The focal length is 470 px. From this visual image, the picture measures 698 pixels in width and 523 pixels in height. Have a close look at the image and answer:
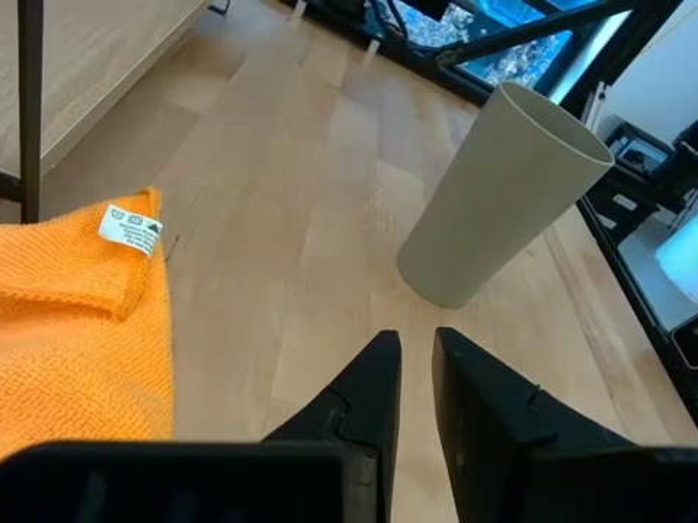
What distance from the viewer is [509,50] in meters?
0.702

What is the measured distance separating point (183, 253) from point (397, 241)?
160 millimetres

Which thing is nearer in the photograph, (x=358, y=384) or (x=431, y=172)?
(x=358, y=384)

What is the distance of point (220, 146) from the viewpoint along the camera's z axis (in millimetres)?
340

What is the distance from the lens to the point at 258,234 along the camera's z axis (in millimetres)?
290

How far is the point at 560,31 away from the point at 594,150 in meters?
0.483

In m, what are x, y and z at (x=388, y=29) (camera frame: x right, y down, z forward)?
(0.057, -0.331, 0.672)

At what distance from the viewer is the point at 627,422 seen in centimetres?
31.2

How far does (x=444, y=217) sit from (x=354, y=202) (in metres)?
0.095

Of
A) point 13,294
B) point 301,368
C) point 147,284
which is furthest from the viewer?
point 301,368

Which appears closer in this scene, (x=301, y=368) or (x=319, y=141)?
(x=301, y=368)

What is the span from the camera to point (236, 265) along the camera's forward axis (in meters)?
0.264

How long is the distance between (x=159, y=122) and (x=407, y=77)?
17.14 inches

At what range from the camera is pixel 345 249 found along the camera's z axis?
31.8 centimetres

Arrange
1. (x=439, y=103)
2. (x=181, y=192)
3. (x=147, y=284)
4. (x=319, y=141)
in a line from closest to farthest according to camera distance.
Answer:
(x=147, y=284) → (x=181, y=192) → (x=319, y=141) → (x=439, y=103)

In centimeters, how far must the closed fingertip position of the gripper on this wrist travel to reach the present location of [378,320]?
17.4

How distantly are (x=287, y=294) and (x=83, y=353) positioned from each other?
0.119 meters

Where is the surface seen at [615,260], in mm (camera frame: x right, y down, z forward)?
(290, -1, 497)

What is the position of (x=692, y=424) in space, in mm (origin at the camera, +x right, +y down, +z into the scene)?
(264, 126, 346)

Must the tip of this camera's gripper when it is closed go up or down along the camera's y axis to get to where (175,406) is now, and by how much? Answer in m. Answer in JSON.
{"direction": "down", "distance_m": 0.038}

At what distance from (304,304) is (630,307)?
348 mm

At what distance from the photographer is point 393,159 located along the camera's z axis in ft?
1.483

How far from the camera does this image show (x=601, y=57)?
64.8 centimetres

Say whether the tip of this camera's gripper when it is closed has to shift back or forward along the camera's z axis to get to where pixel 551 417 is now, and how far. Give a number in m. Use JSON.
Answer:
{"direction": "back", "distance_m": 0.046}

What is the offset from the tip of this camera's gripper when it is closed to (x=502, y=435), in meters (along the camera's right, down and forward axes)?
(0.006, 0.003, -0.047)

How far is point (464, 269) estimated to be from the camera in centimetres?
29.6

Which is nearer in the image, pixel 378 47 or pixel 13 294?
pixel 13 294
